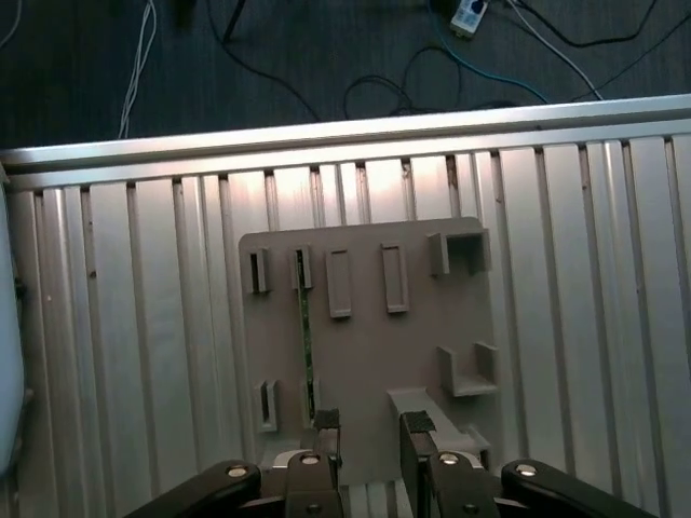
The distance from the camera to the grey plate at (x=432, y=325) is 14 in.
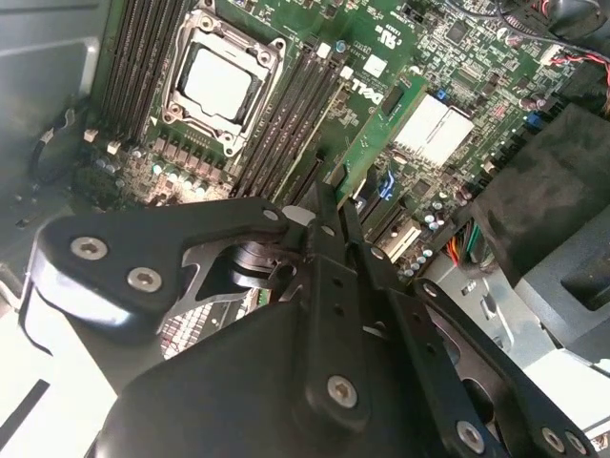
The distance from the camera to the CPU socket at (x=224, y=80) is 11 in.
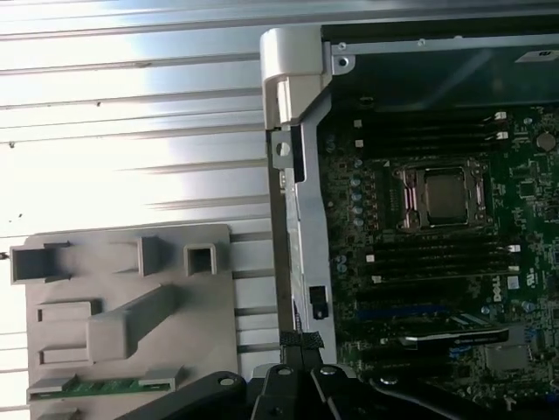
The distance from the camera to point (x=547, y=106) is 14 in.
